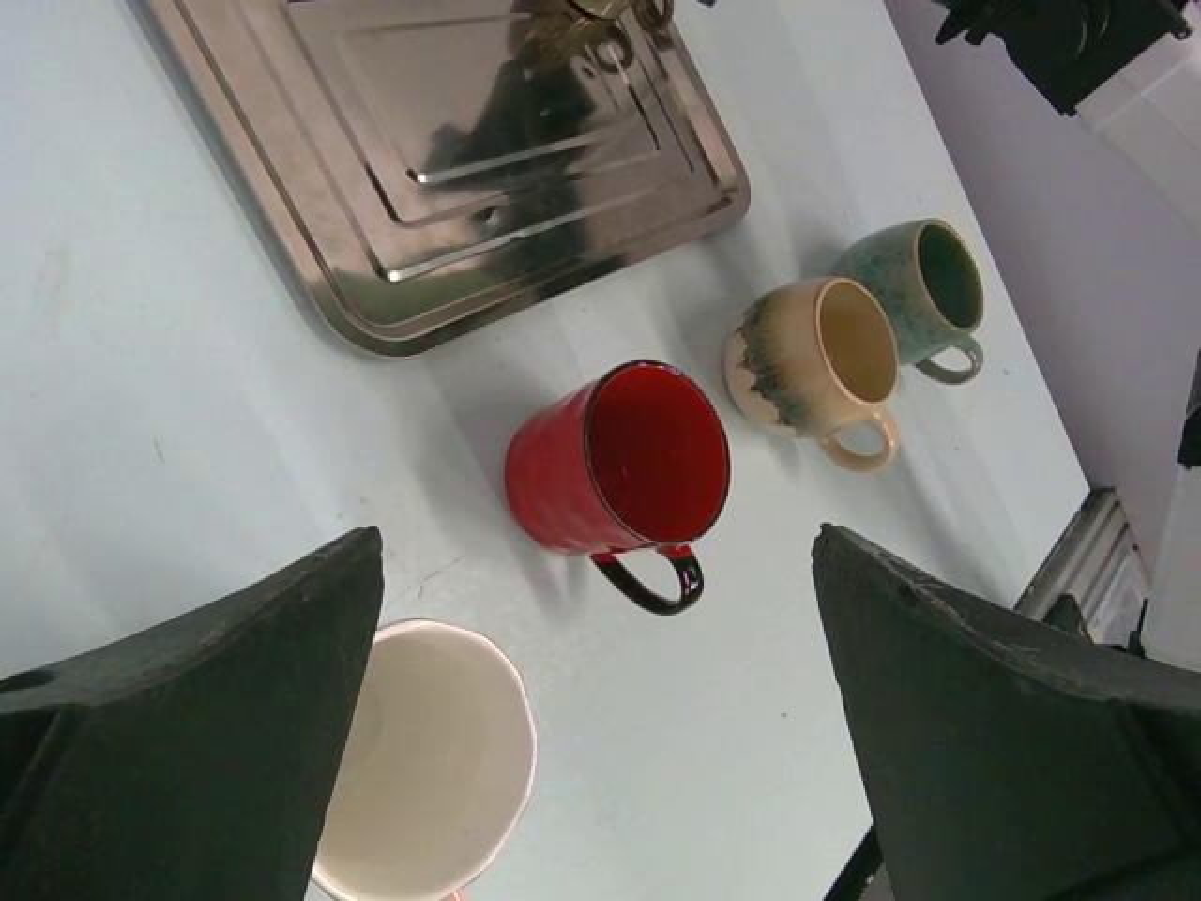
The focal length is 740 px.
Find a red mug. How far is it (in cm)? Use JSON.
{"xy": [620, 470], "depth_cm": 42.0}
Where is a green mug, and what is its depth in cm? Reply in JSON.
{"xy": [911, 267], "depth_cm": 52.5}
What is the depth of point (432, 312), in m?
0.381
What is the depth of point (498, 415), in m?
0.396
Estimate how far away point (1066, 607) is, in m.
0.718
